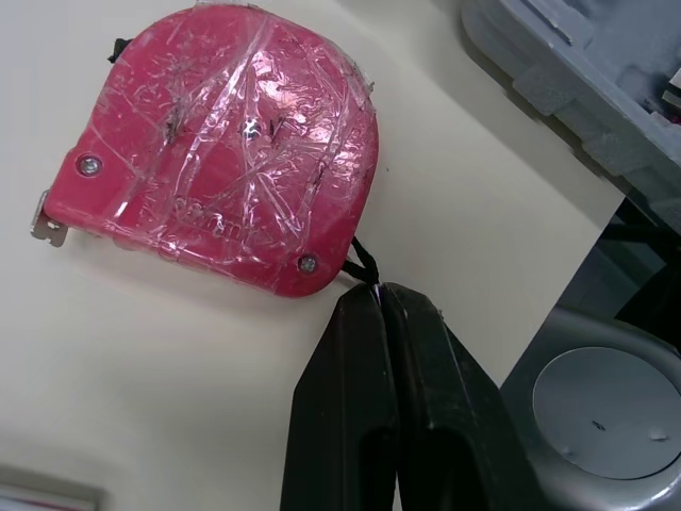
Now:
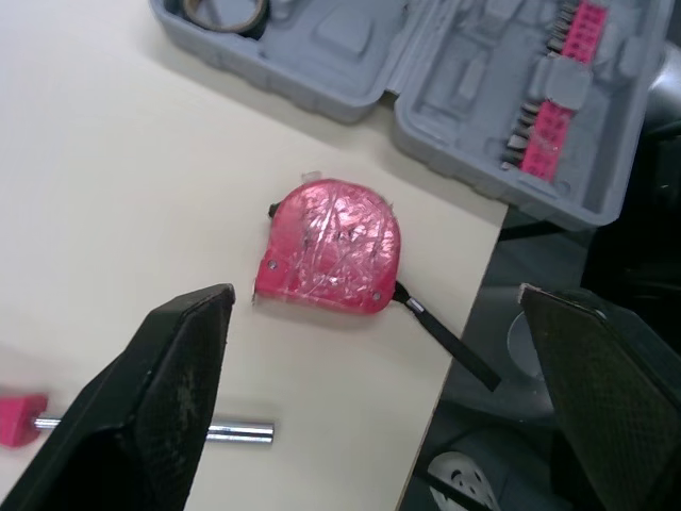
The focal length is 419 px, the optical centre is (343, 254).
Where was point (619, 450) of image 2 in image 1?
on the gripper
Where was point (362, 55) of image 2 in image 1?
out of view
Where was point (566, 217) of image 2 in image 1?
out of view
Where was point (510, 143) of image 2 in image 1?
[672, 79]
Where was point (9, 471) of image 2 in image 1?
out of view
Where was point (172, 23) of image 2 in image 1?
out of view
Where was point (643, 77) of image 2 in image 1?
out of view
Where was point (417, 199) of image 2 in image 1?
[474, 142]
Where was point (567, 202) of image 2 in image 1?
out of view
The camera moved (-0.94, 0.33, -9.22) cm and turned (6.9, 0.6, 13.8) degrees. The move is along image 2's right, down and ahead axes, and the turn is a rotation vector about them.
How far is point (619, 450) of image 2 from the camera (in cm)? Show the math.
Same point in image 1: it moves with the camera, so can't triangulate
Depth by eye: about 6.5 cm
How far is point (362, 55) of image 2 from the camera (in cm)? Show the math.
Same point in image 1: out of view, so can't triangulate
Depth by eye: about 21.3 cm
